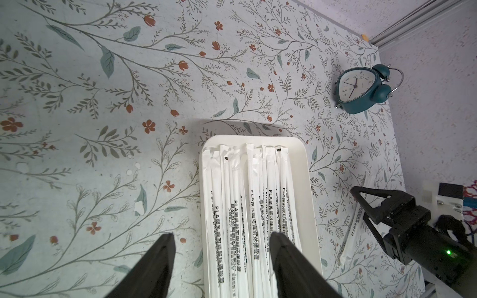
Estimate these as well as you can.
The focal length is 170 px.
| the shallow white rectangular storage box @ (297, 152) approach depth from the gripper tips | 192 mm |
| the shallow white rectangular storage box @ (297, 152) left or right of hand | right |
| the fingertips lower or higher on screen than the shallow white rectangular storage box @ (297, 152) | lower |
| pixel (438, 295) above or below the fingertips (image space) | below |
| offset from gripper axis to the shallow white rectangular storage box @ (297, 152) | 118 mm right, 50 mm down |
